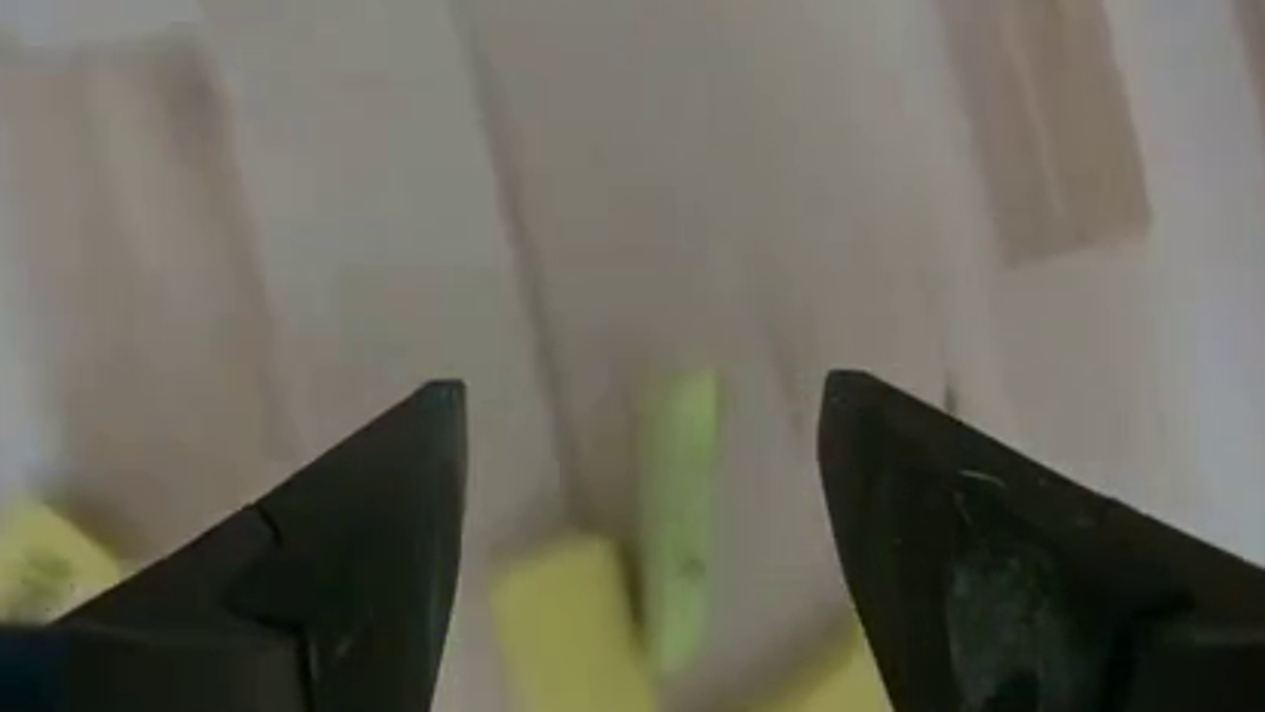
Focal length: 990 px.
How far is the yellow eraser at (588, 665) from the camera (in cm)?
16.5
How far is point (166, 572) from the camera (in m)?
0.063
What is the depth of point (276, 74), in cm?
16.7
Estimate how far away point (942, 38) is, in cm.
19.7
